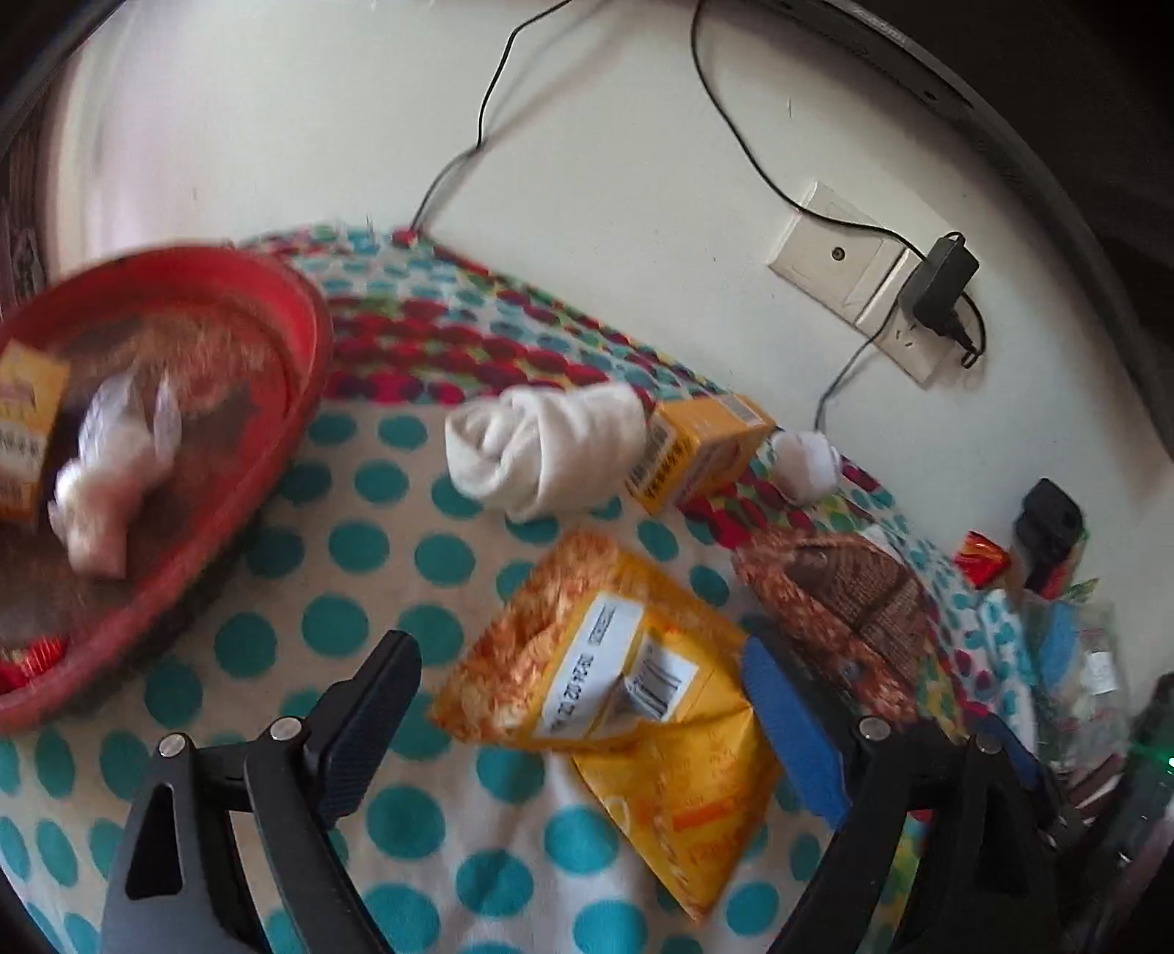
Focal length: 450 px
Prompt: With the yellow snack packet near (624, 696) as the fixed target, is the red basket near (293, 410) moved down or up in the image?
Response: down

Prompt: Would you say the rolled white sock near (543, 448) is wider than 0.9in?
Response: yes

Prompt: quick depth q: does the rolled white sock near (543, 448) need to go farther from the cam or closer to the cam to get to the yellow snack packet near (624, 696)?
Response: closer

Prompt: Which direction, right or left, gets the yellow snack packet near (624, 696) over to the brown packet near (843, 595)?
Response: right

